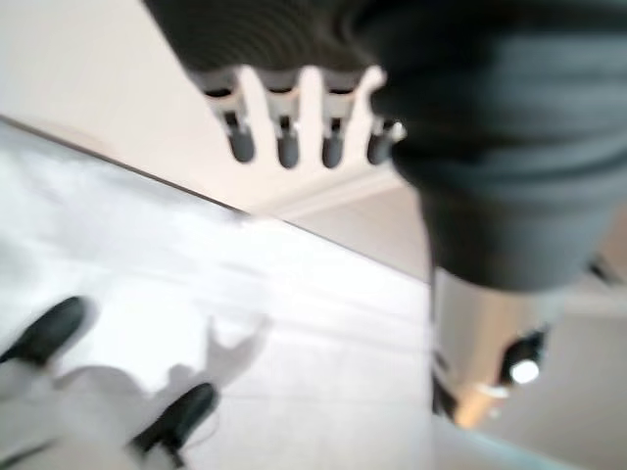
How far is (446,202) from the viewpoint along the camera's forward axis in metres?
0.066

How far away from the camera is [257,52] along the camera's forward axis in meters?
0.071

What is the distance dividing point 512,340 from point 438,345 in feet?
0.077

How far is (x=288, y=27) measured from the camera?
63 millimetres

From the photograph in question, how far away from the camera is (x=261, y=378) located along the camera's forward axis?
745 millimetres

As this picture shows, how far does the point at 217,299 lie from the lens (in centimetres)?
69.5

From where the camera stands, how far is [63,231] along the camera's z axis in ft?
1.779

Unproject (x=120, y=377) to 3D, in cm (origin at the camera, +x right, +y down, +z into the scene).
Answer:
(-37.0, 23.2, 57.1)

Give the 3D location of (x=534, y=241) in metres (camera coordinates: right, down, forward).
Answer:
(0.044, -0.002, 0.063)

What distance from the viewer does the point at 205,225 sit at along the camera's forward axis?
693mm

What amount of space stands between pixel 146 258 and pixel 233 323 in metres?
0.233

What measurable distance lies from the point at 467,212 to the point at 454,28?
33 mm

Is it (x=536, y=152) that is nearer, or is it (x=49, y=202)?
(x=536, y=152)

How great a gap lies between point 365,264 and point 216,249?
53.9 centimetres

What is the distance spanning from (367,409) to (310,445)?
26.0 centimetres

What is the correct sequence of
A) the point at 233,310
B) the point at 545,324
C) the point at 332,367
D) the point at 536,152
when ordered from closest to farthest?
the point at 536,152, the point at 545,324, the point at 233,310, the point at 332,367

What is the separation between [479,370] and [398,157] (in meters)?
0.070

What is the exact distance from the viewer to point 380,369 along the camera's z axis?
107.9 centimetres

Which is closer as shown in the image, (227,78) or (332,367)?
(227,78)

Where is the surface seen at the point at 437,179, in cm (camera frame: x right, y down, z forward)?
(2.4, -1.5, 6.4)

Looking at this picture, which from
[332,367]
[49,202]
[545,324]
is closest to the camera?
[545,324]

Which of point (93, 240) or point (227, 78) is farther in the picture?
point (93, 240)

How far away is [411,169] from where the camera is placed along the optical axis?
0.068 meters
